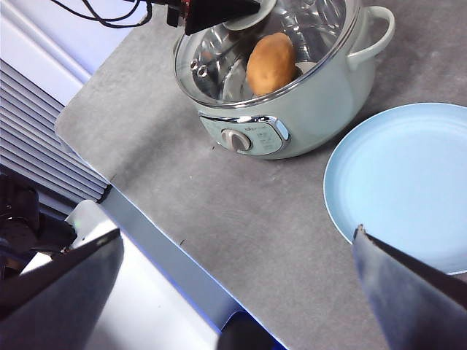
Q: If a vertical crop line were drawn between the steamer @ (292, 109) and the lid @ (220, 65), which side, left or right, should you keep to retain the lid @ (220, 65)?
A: left
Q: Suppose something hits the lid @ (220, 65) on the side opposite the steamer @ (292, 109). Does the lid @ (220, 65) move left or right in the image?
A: right
